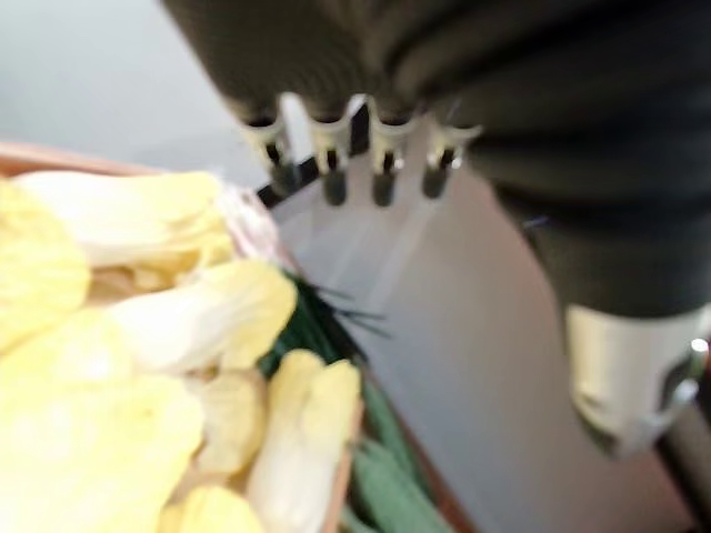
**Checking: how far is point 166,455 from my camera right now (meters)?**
0.147m

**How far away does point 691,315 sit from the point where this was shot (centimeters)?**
9.8cm

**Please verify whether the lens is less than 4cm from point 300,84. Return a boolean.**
False

